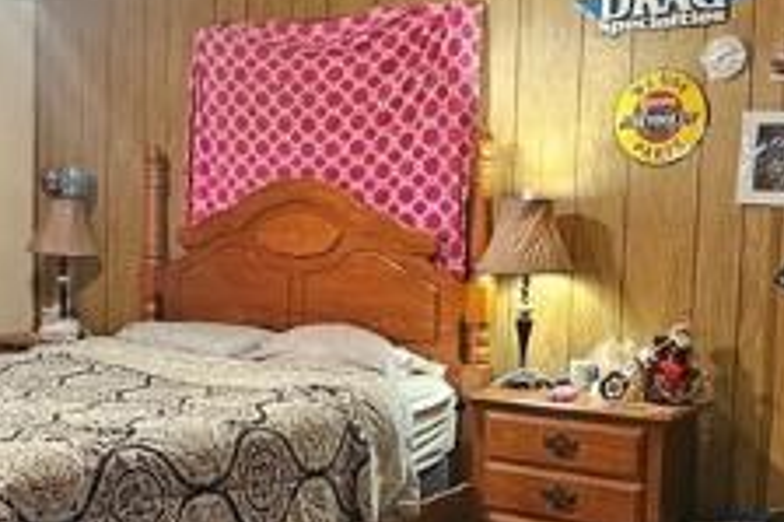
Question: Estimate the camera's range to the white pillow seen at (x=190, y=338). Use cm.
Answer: Approximately 437.7 cm

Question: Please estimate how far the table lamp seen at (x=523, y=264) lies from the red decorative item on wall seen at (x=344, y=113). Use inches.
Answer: Approximately 36.0 in

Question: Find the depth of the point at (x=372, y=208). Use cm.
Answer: Approximately 432.3 cm

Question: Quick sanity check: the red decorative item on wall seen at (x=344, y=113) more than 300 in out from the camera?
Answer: No

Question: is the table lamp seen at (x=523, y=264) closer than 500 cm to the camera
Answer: Yes

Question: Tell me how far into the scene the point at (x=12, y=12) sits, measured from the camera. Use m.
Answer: Approximately 5.215 m

